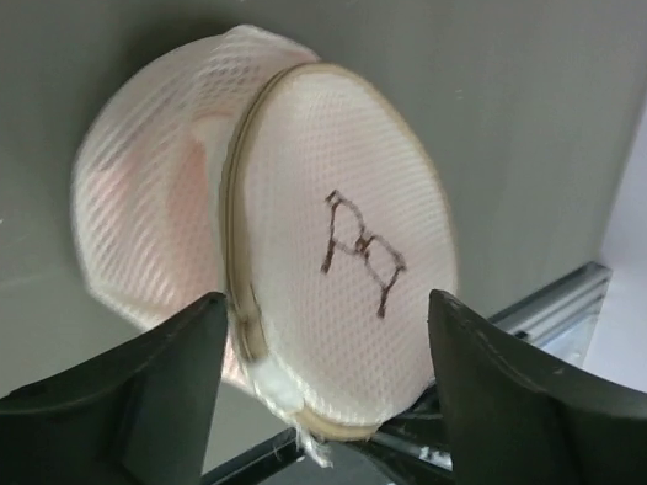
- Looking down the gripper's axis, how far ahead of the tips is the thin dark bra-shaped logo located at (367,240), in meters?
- 0.052 meters or so.
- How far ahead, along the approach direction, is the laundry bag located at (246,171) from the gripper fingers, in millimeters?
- It's 43 millimeters.
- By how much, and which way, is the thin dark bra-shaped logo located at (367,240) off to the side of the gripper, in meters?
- Approximately 0.018 meters to the right.
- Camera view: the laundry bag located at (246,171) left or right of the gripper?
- I'm going with left.
